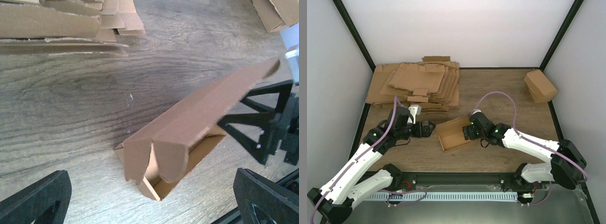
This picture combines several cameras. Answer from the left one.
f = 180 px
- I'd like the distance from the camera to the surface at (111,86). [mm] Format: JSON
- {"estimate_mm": 319}
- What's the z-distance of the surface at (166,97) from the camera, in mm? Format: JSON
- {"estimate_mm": 364}
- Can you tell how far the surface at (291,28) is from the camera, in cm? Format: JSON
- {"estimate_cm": 64.2}
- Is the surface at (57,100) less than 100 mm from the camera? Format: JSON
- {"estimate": false}
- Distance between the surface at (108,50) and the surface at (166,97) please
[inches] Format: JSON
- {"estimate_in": 5.6}
